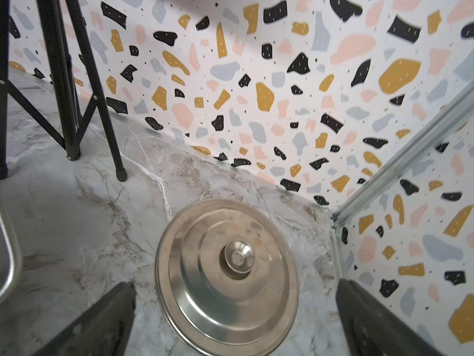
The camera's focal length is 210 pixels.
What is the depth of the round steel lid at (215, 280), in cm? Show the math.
Real size ≈ 25.2 cm
Edges: (156, 280), (297, 280)
Size in pixels = 297 - 156 = 141 px
Distance = focal length × real size / size in pixels = 210 × 25.2 / 141 = 37.5 cm
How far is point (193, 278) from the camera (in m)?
0.34
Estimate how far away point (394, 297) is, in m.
0.40
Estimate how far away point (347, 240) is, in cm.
57.0
